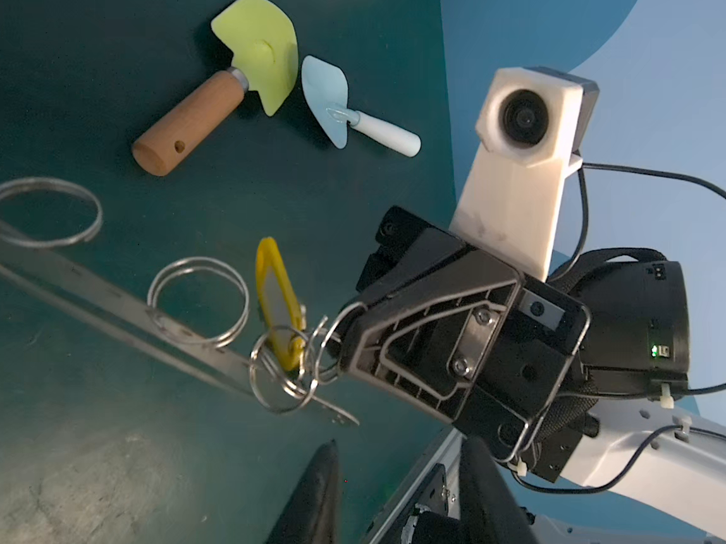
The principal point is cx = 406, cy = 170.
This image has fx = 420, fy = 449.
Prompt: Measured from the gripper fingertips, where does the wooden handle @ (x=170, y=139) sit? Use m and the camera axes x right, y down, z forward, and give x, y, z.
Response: -0.127, -0.091, 0.144

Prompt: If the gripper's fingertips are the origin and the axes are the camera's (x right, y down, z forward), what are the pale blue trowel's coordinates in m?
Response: -0.065, -0.157, 0.290

